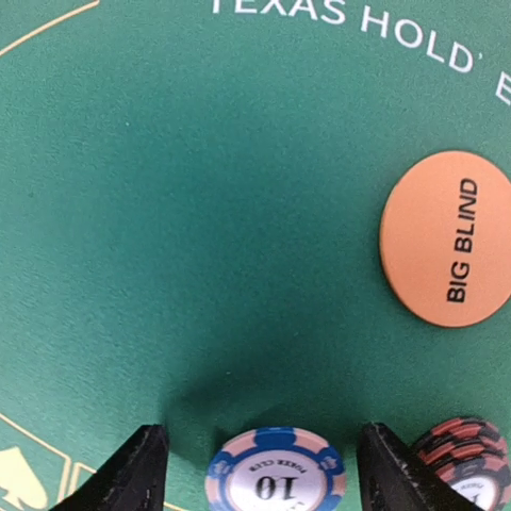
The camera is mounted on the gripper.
1. Counting objects from the left edge of the photo, would the orange disc seen at column 454, row 236 be counted before the blue marker disc seen at column 270, row 468?
no
2. If you subtract the horizontal image position of the blue marker disc seen at column 270, row 468 from that of the orange disc seen at column 454, row 236, measured from the left edge, is the result positive?
yes
